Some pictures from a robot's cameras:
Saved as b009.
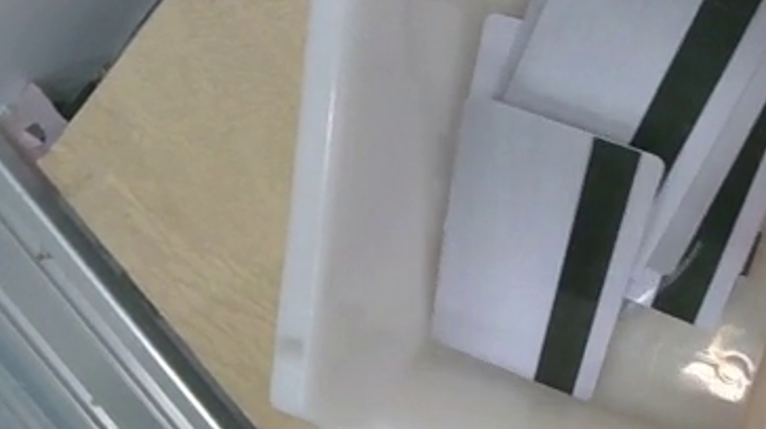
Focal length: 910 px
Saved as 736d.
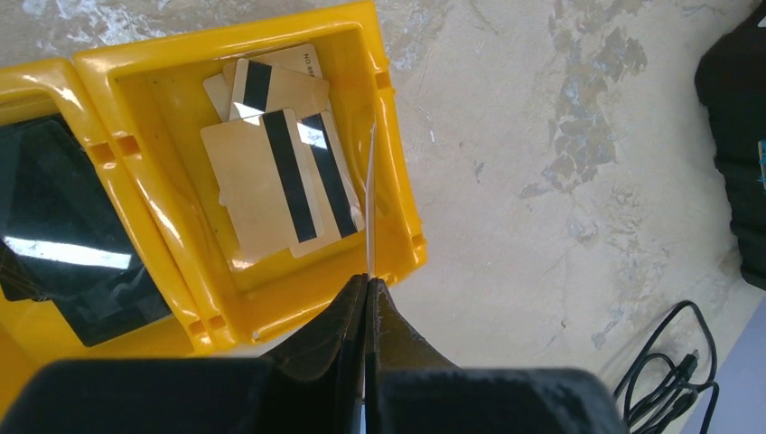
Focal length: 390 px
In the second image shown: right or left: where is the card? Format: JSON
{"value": "left"}
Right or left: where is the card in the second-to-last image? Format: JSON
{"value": "right"}
